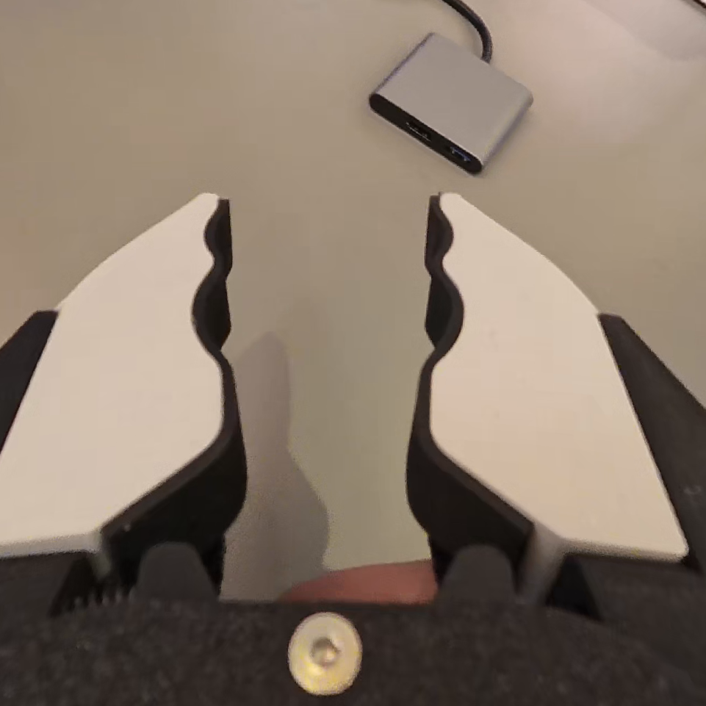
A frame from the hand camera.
From the viewpoint of this photo, the small grey hub near (x=451, y=103) is 24.2 centimeters away.
Point (x=597, y=297) sits 23.6 centimeters from the camera.
The depth of point (x=499, y=203) is 24.2 centimeters.
As the crow flies, point (x=142, y=503) to the small grey hub near (x=451, y=103) is 22.4 centimeters.
The additional distance from the camera to point (x=704, y=320), beyond point (x=142, y=503), is 17.5 centimeters.
Of the pair point (x=100, y=62) and point (x=217, y=361), the one farther out is point (x=100, y=62).
The camera depth at point (x=685, y=358) is 23.4 centimeters.
